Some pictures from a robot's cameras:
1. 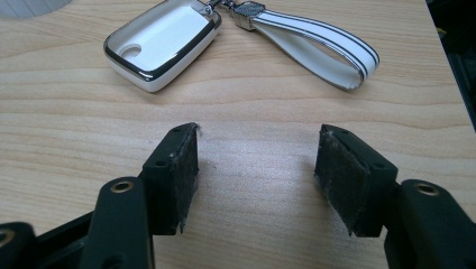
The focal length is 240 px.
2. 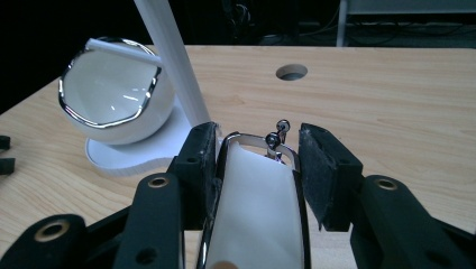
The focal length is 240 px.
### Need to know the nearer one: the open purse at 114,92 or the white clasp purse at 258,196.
Pretty sure it's the white clasp purse.

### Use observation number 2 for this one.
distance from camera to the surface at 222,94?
Roughly 387 mm from the viewpoint.

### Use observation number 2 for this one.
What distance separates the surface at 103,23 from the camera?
Roughly 1238 mm from the viewpoint.

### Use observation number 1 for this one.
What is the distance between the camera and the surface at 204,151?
It's 114 mm away.

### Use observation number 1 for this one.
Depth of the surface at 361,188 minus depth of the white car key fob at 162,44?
Around -64 mm, I think.

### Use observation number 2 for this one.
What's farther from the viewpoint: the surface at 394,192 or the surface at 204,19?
The surface at 204,19.

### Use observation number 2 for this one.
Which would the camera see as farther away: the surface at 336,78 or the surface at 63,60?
The surface at 63,60 is farther.

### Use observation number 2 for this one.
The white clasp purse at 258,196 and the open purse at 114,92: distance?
They're about 323 mm apart.

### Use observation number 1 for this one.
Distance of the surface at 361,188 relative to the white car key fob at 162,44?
Close to 117 mm.

